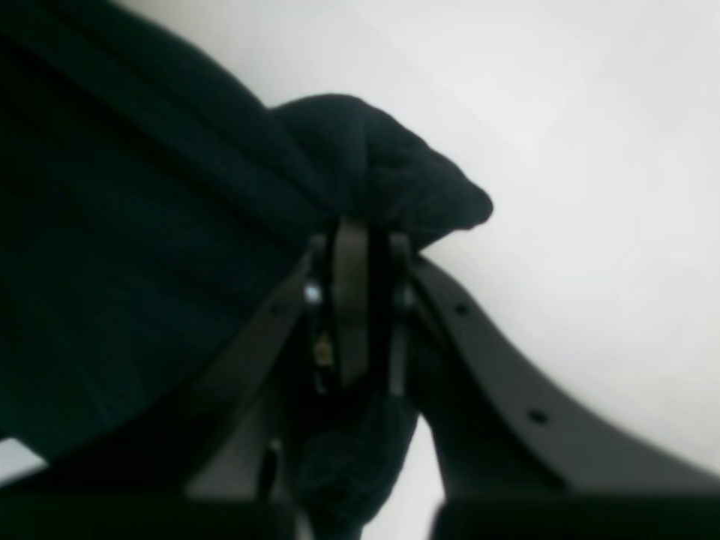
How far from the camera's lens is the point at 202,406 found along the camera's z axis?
61 millimetres

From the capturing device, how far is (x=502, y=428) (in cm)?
5.6

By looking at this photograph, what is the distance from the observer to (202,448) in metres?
0.053

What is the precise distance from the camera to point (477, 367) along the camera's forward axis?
0.067m

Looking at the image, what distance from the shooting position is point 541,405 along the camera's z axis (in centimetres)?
5.9

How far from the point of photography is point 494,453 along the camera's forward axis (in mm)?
61

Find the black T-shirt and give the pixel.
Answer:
(77, 262)

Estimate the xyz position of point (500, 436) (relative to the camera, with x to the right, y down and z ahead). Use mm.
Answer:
(20, 23, 57)

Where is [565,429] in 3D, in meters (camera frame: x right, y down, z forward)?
(0.028, 0.022, 0.054)

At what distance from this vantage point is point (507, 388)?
62mm

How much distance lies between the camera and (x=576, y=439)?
0.053 m
